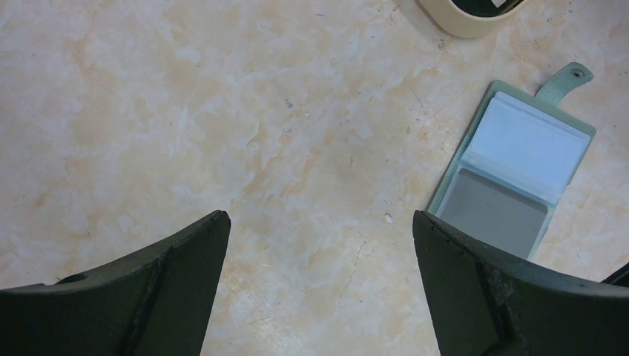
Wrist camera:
How much further along its pointing direction must the tool tip go to reach the level of the green strap, in cm? A rough figure will do. Number only.
15

The green strap - right of the hand or not?
yes

